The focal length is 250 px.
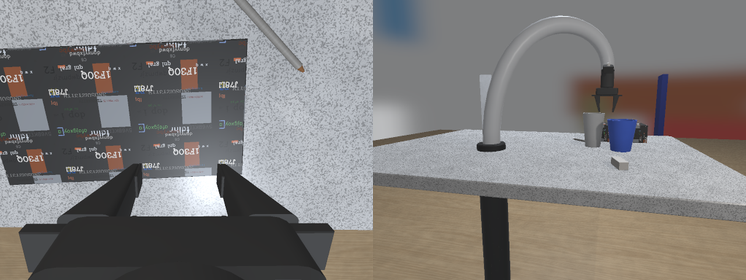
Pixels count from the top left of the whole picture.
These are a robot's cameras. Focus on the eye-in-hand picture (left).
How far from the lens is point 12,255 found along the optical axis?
1.082m

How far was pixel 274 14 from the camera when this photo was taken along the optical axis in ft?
0.769

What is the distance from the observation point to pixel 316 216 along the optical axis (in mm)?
313

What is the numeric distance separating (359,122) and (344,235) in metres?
1.063

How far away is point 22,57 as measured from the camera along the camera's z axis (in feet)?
0.588

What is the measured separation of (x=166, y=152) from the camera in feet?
0.679

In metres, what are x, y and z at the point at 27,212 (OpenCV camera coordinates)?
(-0.195, 0.089, 0.300)

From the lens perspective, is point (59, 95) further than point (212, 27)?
No

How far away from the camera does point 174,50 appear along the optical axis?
0.591ft

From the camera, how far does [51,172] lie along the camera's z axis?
0.691 ft

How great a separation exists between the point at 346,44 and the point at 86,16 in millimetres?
256

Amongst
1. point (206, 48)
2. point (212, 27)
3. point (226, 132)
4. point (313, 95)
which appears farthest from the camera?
point (313, 95)

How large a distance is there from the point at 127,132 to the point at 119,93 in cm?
3.2

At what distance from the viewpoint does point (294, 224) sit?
0.327 feet

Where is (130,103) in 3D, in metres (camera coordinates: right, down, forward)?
(-0.044, -0.029, 0.192)

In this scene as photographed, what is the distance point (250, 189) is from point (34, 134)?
0.176 metres

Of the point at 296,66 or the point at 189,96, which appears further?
the point at 296,66
